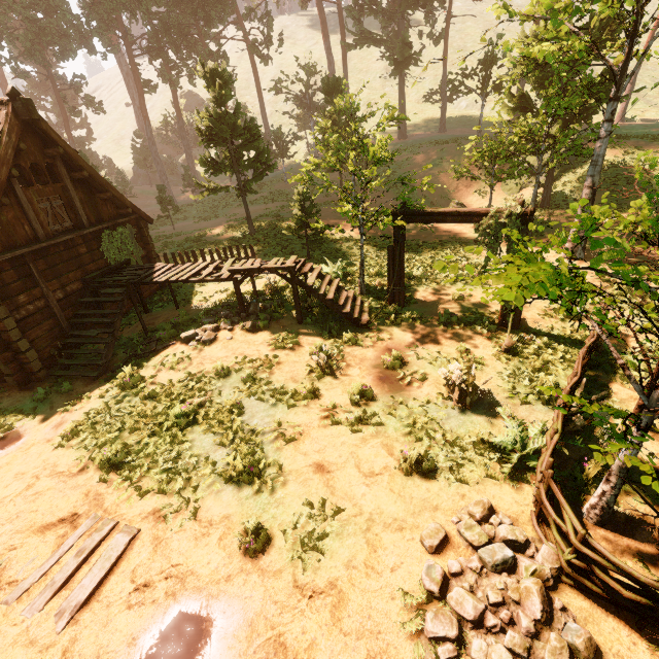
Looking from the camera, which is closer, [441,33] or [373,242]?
[373,242]

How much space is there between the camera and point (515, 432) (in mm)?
6457

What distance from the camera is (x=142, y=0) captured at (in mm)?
27062

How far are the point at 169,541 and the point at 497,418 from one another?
6.72 metres

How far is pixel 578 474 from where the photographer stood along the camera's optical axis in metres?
5.62

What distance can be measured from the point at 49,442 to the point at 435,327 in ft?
35.8

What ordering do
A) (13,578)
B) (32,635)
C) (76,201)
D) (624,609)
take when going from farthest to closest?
(76,201)
(13,578)
(32,635)
(624,609)

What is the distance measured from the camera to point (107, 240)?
13.6 metres

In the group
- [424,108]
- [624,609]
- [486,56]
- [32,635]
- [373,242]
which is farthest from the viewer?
[424,108]

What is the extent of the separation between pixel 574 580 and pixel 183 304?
47.5ft

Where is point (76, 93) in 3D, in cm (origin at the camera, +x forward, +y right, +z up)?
(3175, -2436, 2277)

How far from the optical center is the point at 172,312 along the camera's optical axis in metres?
13.8

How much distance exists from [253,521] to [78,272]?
11.9m

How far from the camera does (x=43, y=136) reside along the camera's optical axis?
11359 millimetres

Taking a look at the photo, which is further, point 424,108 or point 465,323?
point 424,108

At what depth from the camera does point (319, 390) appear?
859cm

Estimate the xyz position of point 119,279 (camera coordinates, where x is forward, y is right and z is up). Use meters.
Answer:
(11.55, -7.35, 1.75)

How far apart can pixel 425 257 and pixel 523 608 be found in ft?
47.5

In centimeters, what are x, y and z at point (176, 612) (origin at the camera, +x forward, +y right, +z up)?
(459, -213, -394)

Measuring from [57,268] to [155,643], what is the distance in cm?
1189

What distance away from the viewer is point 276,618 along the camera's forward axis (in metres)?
4.43

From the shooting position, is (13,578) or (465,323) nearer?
(13,578)

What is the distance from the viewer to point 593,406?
3518 millimetres
